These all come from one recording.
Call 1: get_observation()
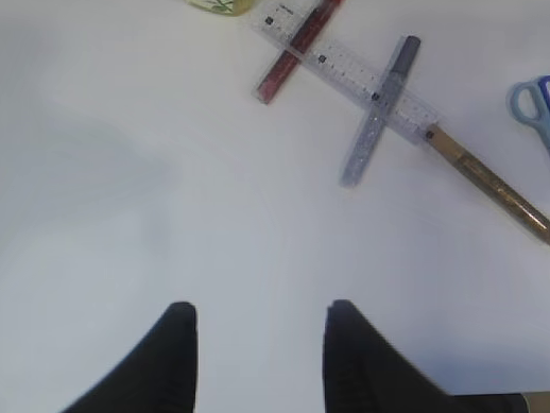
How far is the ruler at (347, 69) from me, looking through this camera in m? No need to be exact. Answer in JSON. {"estimate_m": 0.41}
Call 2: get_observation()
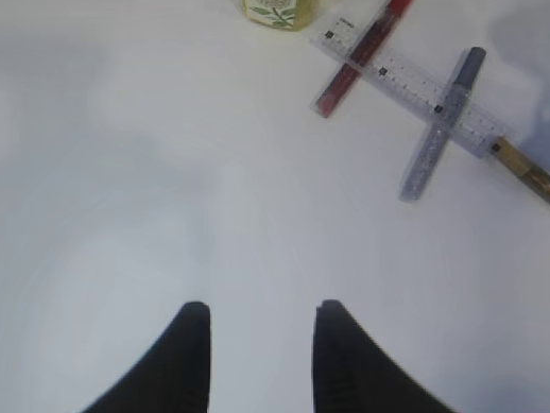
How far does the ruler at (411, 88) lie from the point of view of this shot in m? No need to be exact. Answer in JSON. {"estimate_m": 0.41}
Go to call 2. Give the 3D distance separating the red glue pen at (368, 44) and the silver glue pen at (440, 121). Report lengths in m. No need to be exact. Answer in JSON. {"estimate_m": 0.08}
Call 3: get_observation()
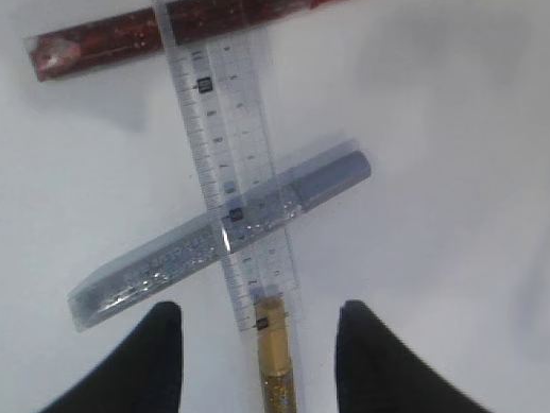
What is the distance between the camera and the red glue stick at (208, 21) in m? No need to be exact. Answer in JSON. {"estimate_m": 0.18}
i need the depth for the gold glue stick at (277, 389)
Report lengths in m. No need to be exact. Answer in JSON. {"estimate_m": 0.23}
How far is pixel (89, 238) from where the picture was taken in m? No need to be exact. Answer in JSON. {"estimate_m": 0.20}
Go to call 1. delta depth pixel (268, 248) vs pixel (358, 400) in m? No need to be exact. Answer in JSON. {"estimate_m": 0.31}
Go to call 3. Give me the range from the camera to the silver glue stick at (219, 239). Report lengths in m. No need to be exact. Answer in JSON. {"estimate_m": 0.21}
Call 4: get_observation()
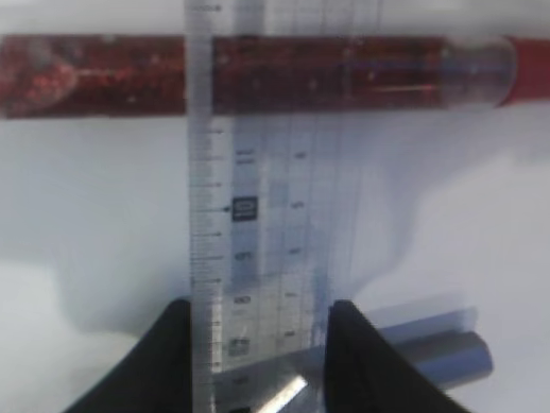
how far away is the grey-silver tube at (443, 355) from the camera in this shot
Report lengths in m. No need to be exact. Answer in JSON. {"estimate_m": 0.13}
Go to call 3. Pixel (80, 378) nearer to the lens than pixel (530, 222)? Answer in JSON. {"estimate": true}
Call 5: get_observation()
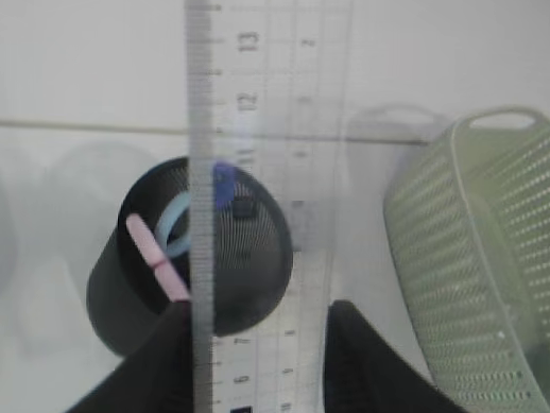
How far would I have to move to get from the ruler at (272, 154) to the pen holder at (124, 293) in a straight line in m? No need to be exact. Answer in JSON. {"estimate_m": 0.16}
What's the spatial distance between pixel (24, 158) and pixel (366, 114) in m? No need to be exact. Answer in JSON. {"estimate_m": 0.28}
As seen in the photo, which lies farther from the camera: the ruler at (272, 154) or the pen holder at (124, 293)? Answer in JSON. {"estimate": "pen holder"}
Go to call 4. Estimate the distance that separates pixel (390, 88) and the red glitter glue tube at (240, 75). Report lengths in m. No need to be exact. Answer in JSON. {"estimate_m": 0.03}
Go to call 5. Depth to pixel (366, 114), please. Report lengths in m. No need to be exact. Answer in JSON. {"estimate_m": 0.46}
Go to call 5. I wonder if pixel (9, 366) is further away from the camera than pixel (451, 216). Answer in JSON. {"estimate": false}
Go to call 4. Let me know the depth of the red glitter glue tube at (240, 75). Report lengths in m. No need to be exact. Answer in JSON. {"estimate_m": 0.10}
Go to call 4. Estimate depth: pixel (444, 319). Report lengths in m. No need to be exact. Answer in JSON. {"estimate_m": 0.14}
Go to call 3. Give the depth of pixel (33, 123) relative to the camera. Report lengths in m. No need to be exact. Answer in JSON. {"estimate_m": 0.18}
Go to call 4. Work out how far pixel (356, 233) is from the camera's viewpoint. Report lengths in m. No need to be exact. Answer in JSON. {"estimate_m": 0.12}
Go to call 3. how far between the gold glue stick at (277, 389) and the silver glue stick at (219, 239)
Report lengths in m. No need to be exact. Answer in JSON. {"estimate_m": 0.08}
